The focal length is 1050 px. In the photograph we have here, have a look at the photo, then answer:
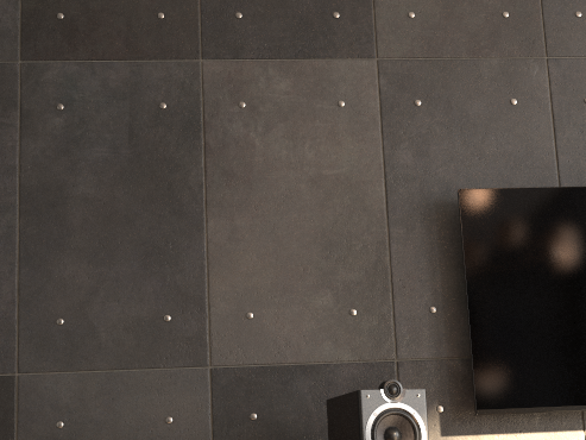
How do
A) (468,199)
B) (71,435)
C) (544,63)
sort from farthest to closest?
(544,63), (468,199), (71,435)

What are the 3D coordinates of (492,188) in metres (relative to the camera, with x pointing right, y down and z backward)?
(0.64, -0.10, -3.37)

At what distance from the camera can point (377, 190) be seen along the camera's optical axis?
343 cm

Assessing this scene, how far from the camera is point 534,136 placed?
3.52 meters

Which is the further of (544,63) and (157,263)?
(544,63)

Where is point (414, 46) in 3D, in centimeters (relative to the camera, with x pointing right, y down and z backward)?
(41, -58, -357)

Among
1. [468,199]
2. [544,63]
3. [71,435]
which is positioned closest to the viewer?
[71,435]

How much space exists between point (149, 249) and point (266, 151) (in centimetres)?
50

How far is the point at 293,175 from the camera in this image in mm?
3421

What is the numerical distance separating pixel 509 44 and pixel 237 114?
96 centimetres

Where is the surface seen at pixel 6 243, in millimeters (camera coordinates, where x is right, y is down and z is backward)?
(-892, 74, -3297)

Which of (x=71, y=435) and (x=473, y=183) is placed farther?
(x=473, y=183)

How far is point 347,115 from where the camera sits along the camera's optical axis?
11.4 ft

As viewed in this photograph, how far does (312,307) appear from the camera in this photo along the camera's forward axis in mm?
3308

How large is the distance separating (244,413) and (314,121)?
98 centimetres

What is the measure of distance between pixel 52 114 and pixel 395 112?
111 centimetres

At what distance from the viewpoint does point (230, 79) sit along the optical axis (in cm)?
349

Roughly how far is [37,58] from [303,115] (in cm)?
88

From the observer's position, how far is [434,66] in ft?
11.7

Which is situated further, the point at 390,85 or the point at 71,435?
the point at 390,85

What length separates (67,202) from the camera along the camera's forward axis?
3.34 metres

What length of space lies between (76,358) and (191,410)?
1.27 feet

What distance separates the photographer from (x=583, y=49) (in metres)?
3.61
